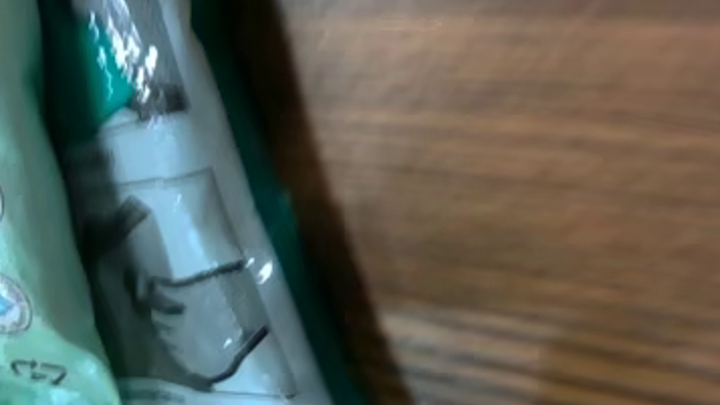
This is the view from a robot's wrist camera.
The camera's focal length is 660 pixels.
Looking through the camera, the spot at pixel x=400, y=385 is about 4.4 inches away.
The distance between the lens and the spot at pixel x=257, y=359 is 4.0 inches.
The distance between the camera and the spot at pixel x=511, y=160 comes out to 3.6 inches.
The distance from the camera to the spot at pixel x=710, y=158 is 3.2 inches.
